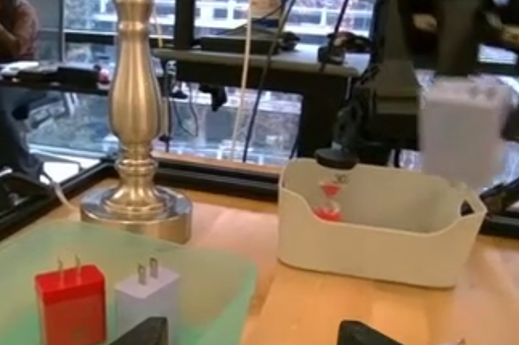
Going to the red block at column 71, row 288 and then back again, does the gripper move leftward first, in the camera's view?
yes

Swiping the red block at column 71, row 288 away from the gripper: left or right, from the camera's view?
left

